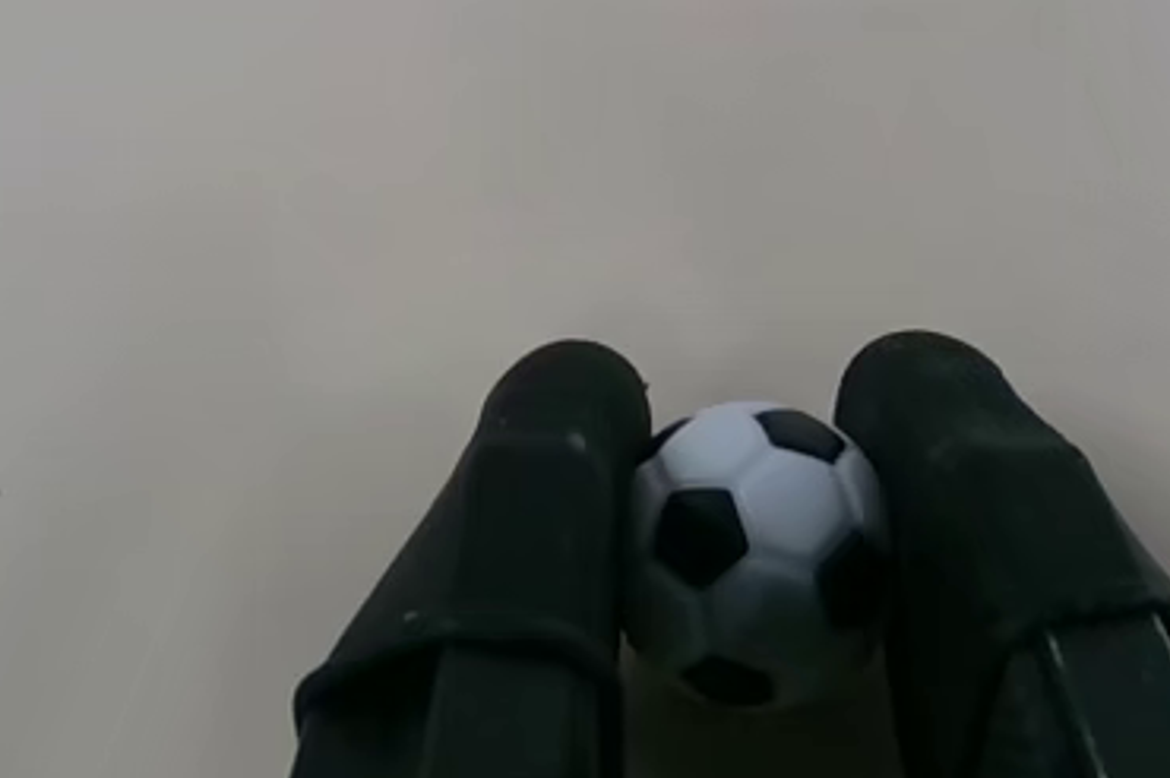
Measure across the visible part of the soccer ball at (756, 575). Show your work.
True size ≈ 2.0 cm
Endpoints: (748, 707), (767, 404)
Size in the image = sqrt((767 - 748)^2 + (707 - 404)^2) = 304 px
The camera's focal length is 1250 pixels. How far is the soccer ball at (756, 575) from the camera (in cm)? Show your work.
Depth = focal length * true size / size in the image = 1250 * 2.0 / 304 = 8.2 cm
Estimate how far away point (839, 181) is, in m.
0.133
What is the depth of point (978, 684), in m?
0.065
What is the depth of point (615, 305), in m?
0.122
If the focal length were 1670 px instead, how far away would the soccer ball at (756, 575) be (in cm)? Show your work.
Depth = focal length * true size / size in the image = 1670 * 2.0 / 304 = 11.0 cm
